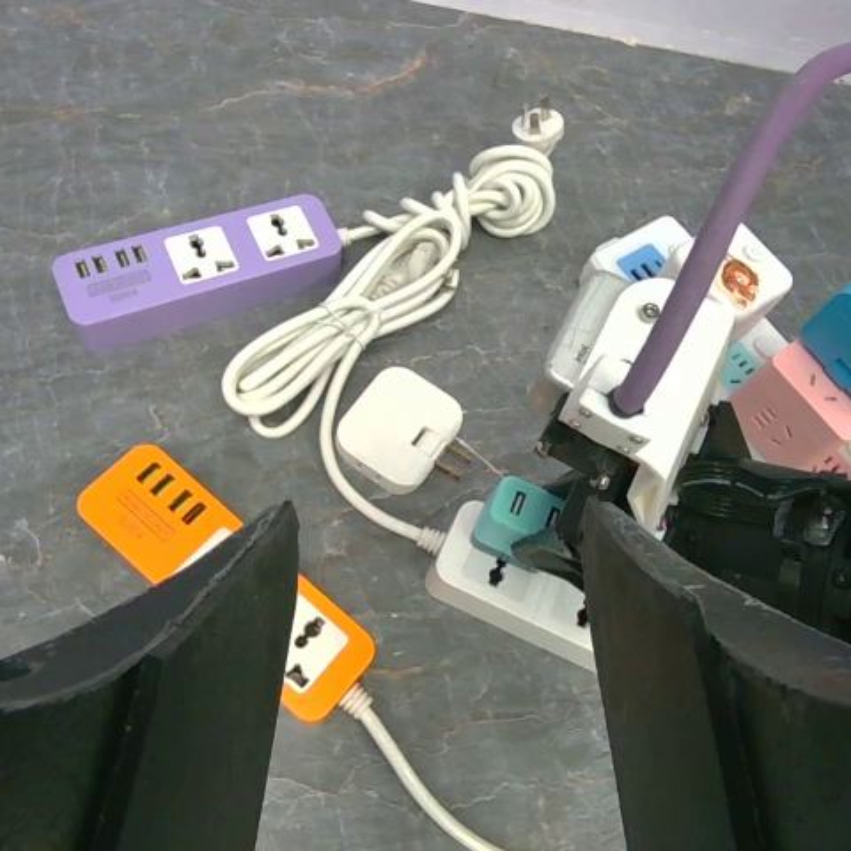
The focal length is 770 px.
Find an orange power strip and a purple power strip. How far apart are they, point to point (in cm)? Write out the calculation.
Orange power strip: pixel (149, 509), depth ≈ 36.9 cm
Purple power strip: pixel (155, 282), depth ≈ 42.4 cm
Difference in the image plane ≈ 12.1 cm
Depth difference = 42.4 − 36.9 = 5.5 cm
Total distance = √(difference in the image plane² + depth difference²) = √(12.1² + 5.5²) = 13.3 cm
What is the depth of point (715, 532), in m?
0.247
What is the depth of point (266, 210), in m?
0.460
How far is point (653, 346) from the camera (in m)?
0.191
